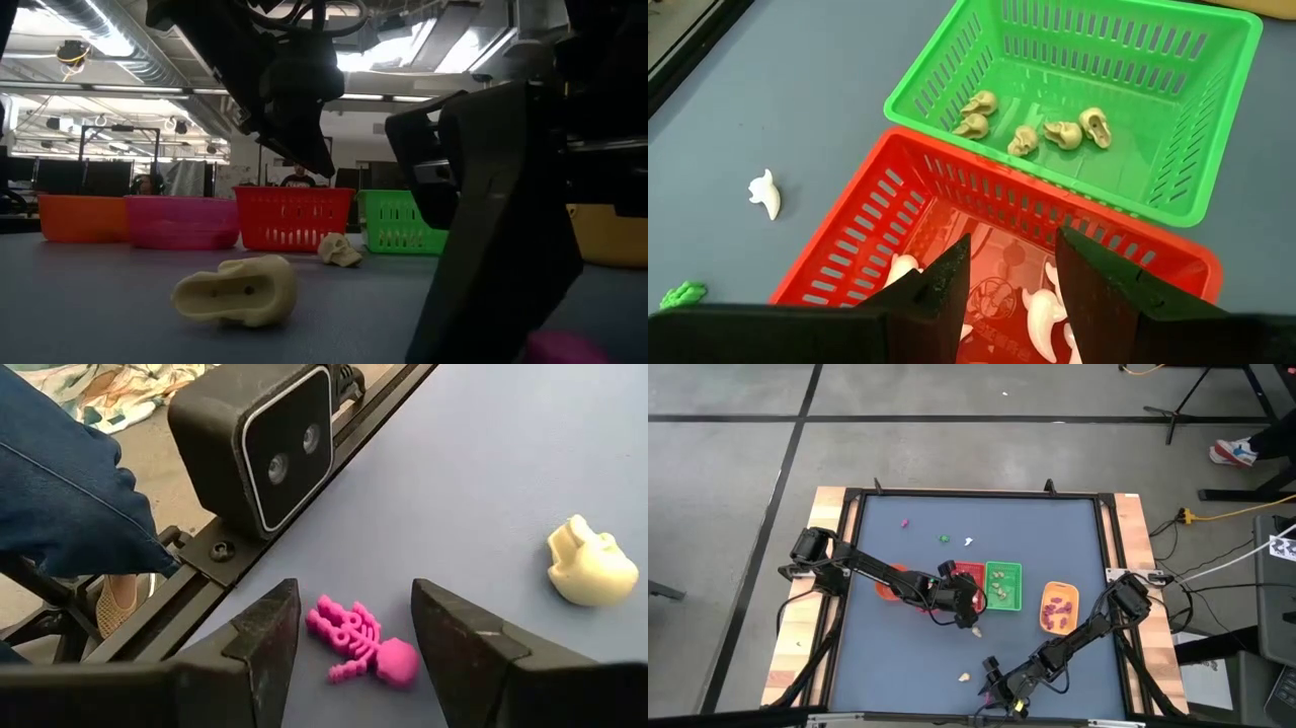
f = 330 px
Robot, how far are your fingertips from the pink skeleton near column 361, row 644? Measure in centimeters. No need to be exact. 2 cm
